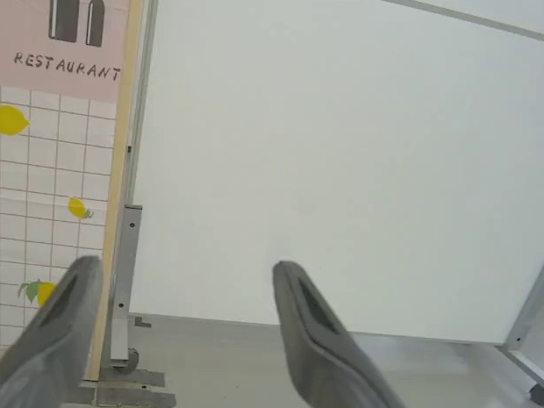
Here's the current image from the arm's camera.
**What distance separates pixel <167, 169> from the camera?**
93.8 cm

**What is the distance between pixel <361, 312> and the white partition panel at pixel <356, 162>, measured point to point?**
40.5 cm

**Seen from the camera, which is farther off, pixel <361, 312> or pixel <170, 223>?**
Pixel <361, 312>

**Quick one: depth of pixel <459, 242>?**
119.4 cm

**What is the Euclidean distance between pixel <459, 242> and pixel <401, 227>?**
16.3 cm

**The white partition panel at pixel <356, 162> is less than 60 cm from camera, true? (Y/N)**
N

